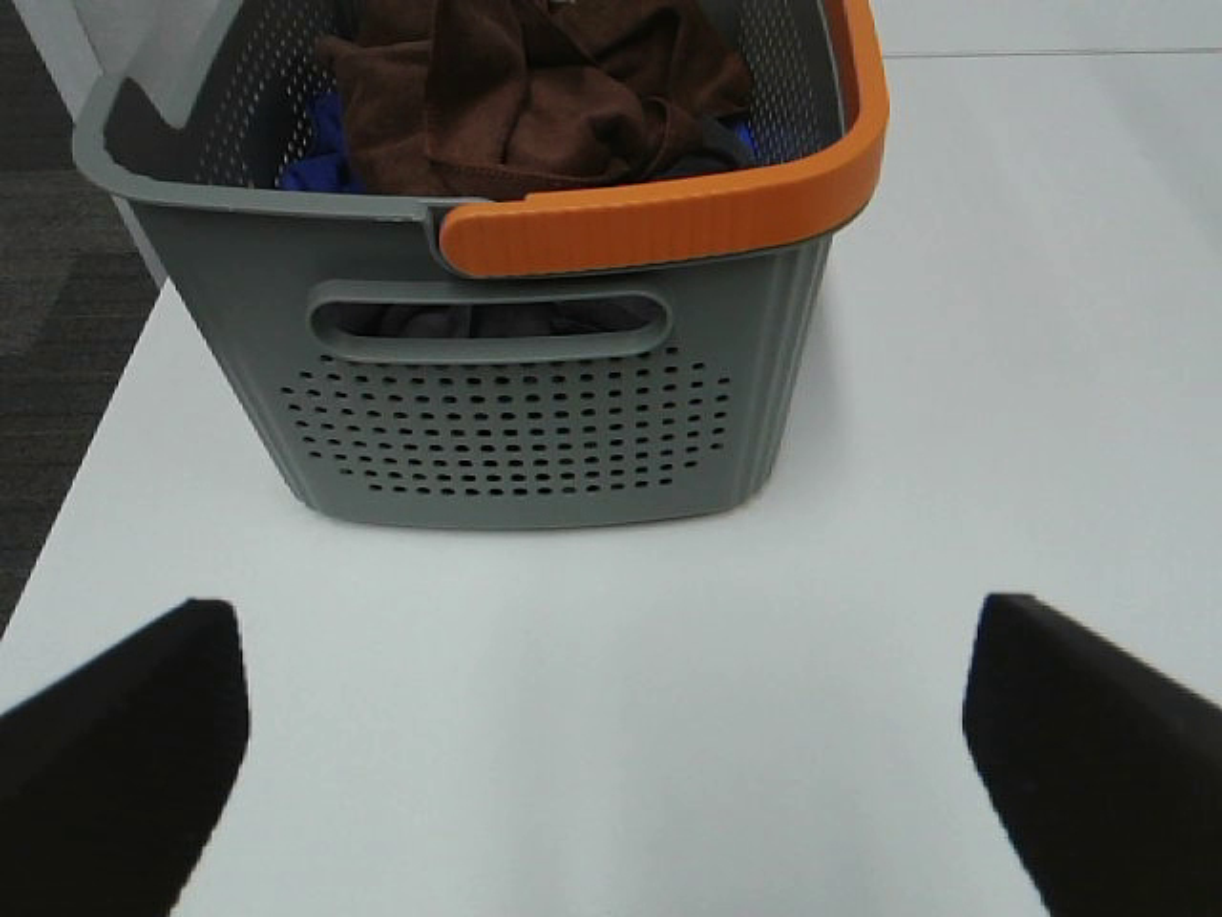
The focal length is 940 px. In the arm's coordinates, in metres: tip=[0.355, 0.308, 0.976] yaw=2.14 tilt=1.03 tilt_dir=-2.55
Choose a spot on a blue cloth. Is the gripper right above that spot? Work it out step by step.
Blue cloth: pixel (321, 170)
Where the gripper would land: below the picture
Gap right in the picture: about -0.140 m
Gap up in the picture: about 0.328 m
Picture right, in the arm's axes = (cos(yaw), sin(yaw)) = (cos(2.14), sin(2.14)) = (-0.539, 0.842)
Picture up, in the arm's axes = (-sin(yaw), cos(yaw)) = (-0.842, -0.539)
Move = gap right * picture right + gap up * picture up = -0.140 * (-0.539, 0.842) + 0.328 * (-0.842, -0.539) = (-0.201, -0.295) m
Goal = tip + move = (0.355, 0.308) + (-0.201, -0.295) = (0.154, 0.013) m
Distance to move = sqrt((-0.201)^2 + (-0.295)^2) = 0.357 m
Lined up (within 0.02 m)? 0.357 >= 0.02, so no
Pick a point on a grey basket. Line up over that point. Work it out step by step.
Grey basket: pixel (516, 411)
Where the gripper would land: below the picture
Gap right in the picture: about -0.037 m
Gap up in the picture: about 0.173 m
Picture right, in the arm's axes = (cos(yaw), sin(yaw)) = (cos(2.14), sin(2.14)) = (-0.539, 0.842)
Picture up, in the arm's axes = (-sin(yaw), cos(yaw)) = (-0.842, -0.539)
Move = gap right * picture right + gap up * picture up = -0.037 * (-0.539, 0.842) + 0.173 * (-0.842, -0.539) = (-0.126, -0.124) m
Goal = tip + move = (0.355, 0.308) + (-0.126, -0.124) = (0.229, 0.184) m
Distance to move = sqrt((-0.126)^2 + (-0.124)^2) = 0.177 m
Already lined up (within 0.02 m)? 0.177 >= 0.02, so no
